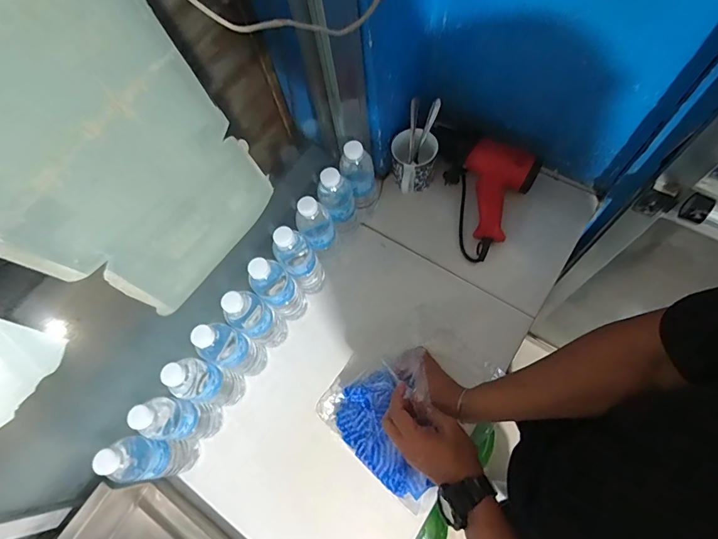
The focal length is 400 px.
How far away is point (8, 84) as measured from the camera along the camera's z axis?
277mm

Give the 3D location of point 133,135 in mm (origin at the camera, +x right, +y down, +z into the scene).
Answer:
(-210, -125, 374)

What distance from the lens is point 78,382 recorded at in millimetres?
474

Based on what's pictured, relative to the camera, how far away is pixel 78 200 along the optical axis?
361 mm

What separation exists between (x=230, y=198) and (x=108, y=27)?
24.7 cm

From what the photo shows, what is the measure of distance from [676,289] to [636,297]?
12.9cm

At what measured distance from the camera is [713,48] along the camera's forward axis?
0.478m

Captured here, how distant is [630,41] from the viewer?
0.572 m

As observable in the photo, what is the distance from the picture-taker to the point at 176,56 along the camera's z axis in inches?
14.49

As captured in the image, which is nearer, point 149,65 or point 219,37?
point 149,65

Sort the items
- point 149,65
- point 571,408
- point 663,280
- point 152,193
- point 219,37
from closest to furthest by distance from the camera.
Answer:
1. point 149,65
2. point 152,193
3. point 571,408
4. point 219,37
5. point 663,280

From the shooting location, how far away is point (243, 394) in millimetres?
720

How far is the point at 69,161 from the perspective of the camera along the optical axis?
33.5 centimetres

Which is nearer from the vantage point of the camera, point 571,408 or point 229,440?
point 571,408

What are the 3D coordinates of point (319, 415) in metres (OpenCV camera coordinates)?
(-0.069, 0.253, 0.696)

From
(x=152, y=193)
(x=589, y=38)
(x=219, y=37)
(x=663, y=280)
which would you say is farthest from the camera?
(x=663, y=280)

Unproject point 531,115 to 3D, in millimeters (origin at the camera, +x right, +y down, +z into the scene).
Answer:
(327, -291, 762)

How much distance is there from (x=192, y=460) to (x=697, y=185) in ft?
3.002

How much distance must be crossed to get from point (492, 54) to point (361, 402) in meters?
0.655

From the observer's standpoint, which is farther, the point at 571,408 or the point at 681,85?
the point at 681,85

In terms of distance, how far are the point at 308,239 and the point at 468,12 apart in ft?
1.531

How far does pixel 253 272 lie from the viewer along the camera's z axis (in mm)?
593

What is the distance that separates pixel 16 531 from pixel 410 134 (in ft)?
2.746
